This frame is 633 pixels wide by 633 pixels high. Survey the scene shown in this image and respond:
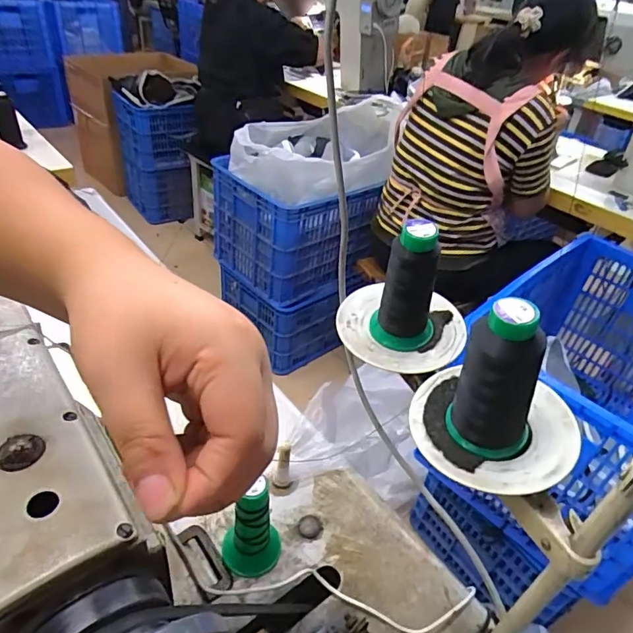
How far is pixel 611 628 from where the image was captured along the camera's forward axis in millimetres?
1191

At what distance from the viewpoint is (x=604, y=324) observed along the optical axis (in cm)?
135.8

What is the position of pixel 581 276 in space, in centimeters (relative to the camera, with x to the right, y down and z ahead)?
(72.6, -10.9, 130.8)

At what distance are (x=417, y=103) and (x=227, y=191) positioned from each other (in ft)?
2.057

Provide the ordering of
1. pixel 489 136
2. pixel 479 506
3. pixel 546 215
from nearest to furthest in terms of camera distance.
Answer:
1. pixel 479 506
2. pixel 489 136
3. pixel 546 215

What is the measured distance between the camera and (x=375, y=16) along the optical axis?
1.721 meters

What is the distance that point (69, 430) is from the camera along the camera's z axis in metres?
0.340

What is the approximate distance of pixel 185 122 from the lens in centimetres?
206.0

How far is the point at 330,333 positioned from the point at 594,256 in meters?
0.848

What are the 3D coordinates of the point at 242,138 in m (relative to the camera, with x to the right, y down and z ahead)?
(-0.214, -0.516, 1.382)

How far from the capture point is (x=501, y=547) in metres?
1.013

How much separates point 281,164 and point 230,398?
121.4cm

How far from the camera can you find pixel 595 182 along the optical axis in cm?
150.8

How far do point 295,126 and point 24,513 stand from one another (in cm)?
147.1

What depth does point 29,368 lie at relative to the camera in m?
0.376

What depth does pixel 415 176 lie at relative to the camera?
1273mm

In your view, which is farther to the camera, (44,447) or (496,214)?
(496,214)

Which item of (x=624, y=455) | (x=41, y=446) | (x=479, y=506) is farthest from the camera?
(x=479, y=506)

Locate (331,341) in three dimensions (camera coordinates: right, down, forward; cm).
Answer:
(5.4, 9.0, 174.5)

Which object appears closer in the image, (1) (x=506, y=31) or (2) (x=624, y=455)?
(2) (x=624, y=455)

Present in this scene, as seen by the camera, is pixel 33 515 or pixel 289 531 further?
pixel 289 531

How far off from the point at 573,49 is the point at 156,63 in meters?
2.113

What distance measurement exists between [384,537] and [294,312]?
1.150 meters
